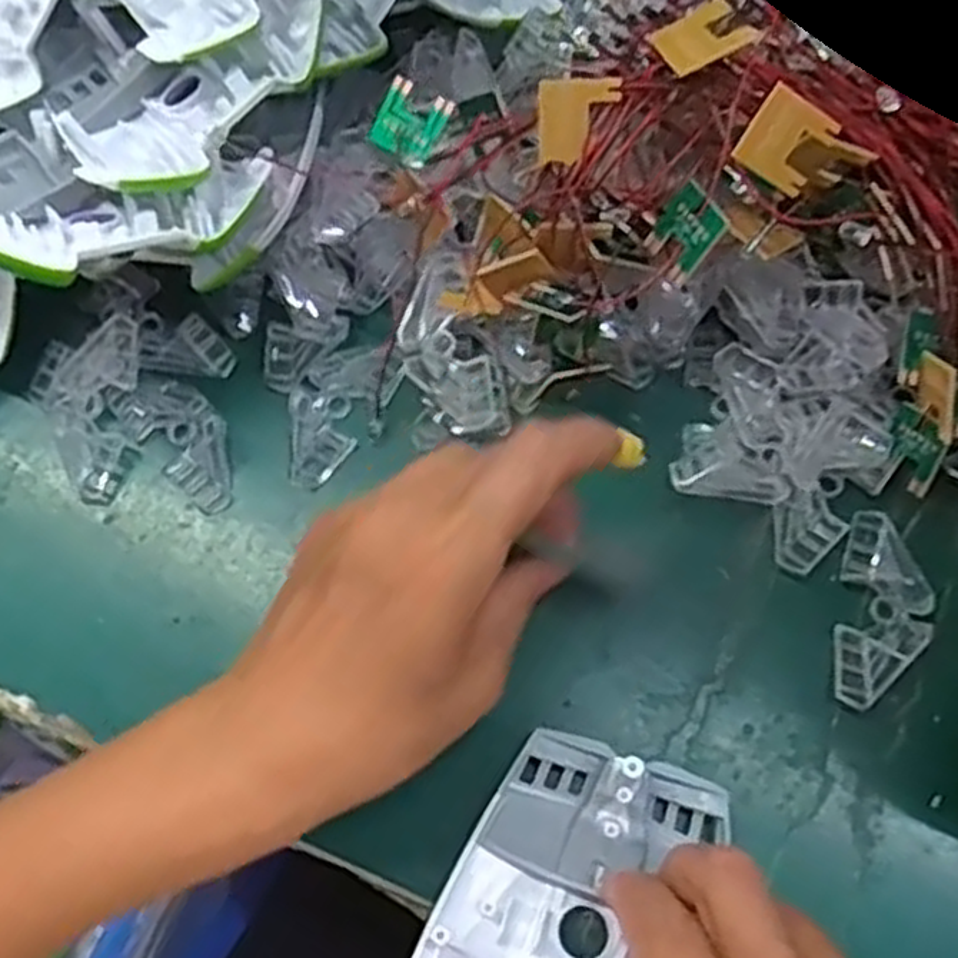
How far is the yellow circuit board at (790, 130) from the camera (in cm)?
30.6
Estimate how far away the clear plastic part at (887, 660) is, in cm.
34.3
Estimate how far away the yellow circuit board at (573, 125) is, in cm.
31.9
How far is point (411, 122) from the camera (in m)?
0.369
